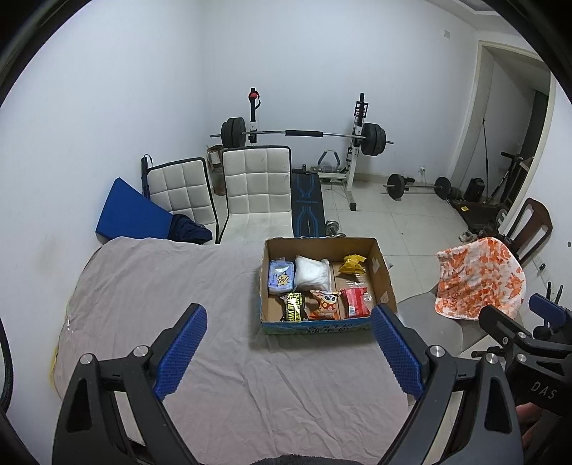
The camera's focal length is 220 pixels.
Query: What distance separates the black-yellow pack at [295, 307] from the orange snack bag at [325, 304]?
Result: 8.4cm
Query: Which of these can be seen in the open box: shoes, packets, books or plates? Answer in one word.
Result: Packets
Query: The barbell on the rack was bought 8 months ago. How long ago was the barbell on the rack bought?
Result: The barbell on the rack was bought 8 months ago.
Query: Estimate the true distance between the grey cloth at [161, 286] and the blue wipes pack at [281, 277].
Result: 41.0cm
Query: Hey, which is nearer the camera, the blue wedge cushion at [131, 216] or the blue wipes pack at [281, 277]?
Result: the blue wipes pack
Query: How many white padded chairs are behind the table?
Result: Two white chairs
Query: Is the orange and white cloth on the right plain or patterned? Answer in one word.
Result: Patterned
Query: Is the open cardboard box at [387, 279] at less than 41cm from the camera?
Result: no
